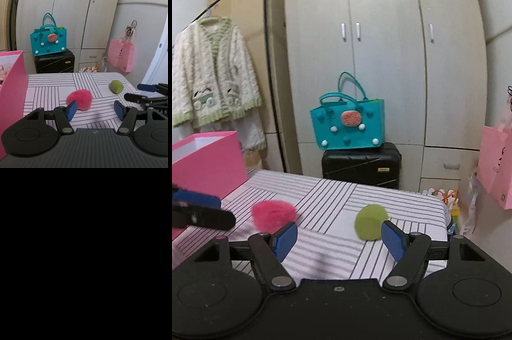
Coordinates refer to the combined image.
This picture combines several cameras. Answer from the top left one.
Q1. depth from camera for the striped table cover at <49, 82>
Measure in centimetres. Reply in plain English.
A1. From where the picture was taken, the striped table cover at <49, 82> is about 28.3 centimetres away.

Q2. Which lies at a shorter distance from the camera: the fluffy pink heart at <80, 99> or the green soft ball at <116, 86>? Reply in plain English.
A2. Of the fluffy pink heart at <80, 99> and the green soft ball at <116, 86>, the camera is closer to the fluffy pink heart.

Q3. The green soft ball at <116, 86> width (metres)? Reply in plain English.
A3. The estimated width of the green soft ball at <116, 86> is 0.047 metres.

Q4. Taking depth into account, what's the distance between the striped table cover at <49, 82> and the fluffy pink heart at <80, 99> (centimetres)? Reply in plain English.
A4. The Euclidean distance from the striped table cover at <49, 82> to the fluffy pink heart at <80, 99> measures 13.5 centimetres.

